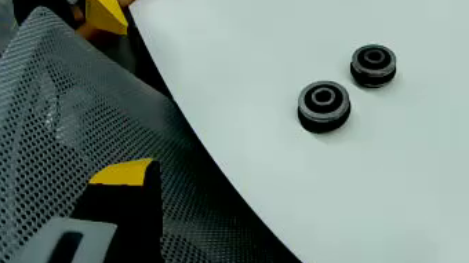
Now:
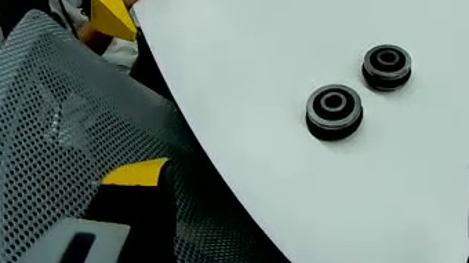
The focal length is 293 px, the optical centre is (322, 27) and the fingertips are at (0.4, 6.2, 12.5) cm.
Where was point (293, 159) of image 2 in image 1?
[287, 153]
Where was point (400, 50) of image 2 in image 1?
[386, 49]
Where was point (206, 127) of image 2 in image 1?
[203, 122]
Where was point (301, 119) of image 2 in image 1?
[293, 113]
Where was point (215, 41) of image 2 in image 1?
[211, 41]
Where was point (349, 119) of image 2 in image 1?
[338, 113]
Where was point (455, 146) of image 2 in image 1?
[447, 143]
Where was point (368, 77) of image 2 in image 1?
[356, 75]
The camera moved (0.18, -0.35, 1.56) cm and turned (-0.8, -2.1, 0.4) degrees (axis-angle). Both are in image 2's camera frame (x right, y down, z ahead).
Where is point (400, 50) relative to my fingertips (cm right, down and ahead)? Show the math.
Match in image 1: (386, 49)
Lens distortion: small
With the camera's turn undone = (386, 49) rotated by (0.8, 2.1, -0.4) degrees = (397, 45)
Parallax in y = 45 − 50 = -5 px, too small to triangulate
Depth by eye ≈ 25.3 cm
Right of the camera ≈ 6.9 cm
Down from the camera ≈ 2.0 cm
Offset = (right, down, depth) − fingertips = (6.9, 2.0, 25.3) − (0.4, 6.2, 12.5) = (6.5, -4.2, 12.8) cm
Would closing now pinch that exact spot? no
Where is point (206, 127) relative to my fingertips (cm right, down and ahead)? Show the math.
Match in image 1: (203, 122)
Lens distortion: noticeable, but triangulation still works here
With the camera's turn undone = (203, 122) rotated by (0.8, 2.1, -0.4) degrees = (216, 117)
Parallax in x = 216 − 206 = 10 px
Pixels from centre = 216 − 322 = -106 px
Depth = (focal length × move right − pixels from centre × move ahead) / parallax = (293 × 0.18 − (-106) × 1.56) / 10 = (52.74 − (-165.36)) / 10 = 218.1 / 10 = 21.8 cm
Right of the camera ≈ -9.6 cm
Down from the camera ≈ 8.2 cm
Offset = (right, down, depth) − fingertips = (-9.6, 8.2, 21.8) − (0.4, 6.2, 12.5) = (-10.0, 2.0, 9.3) cm
Would closing now pinch that exact spot? no
